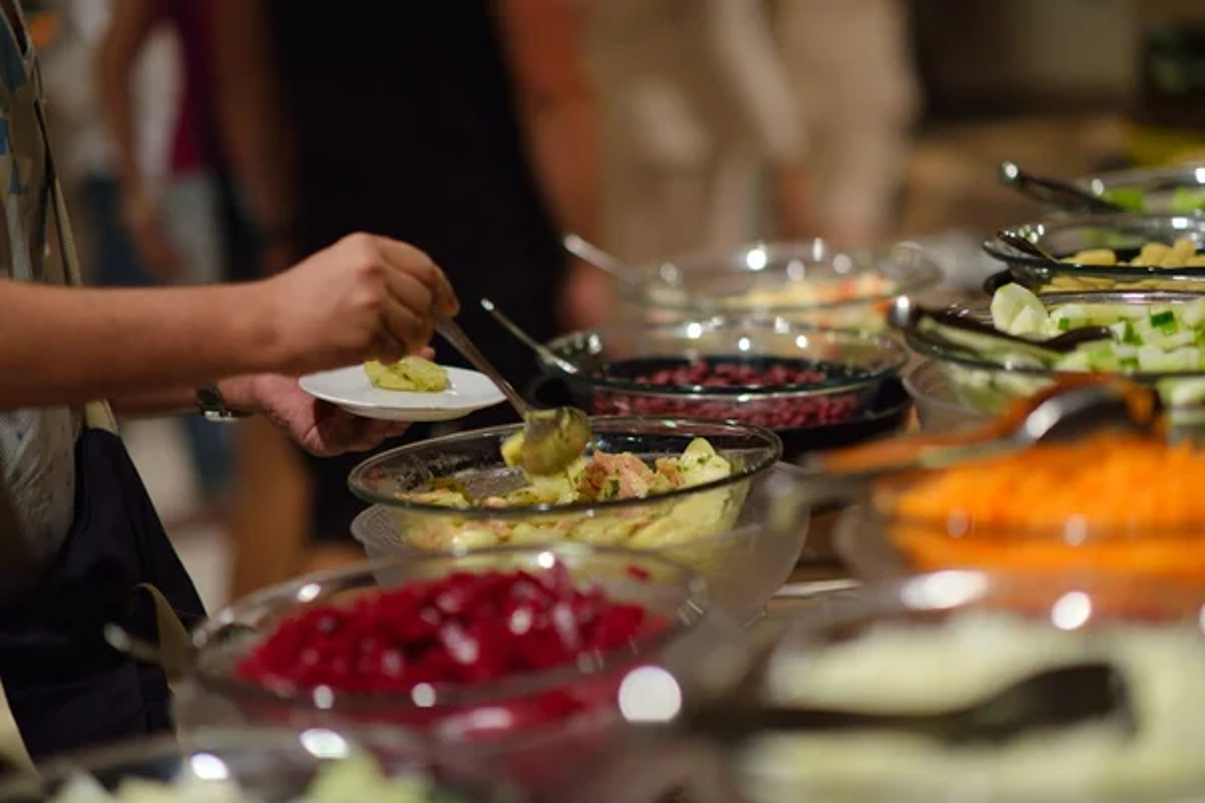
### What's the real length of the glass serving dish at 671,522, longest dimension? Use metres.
Roughly 0.29 meters

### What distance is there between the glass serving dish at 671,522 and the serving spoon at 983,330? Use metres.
Roughly 0.26 meters

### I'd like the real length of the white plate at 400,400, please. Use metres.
Roughly 0.14 meters

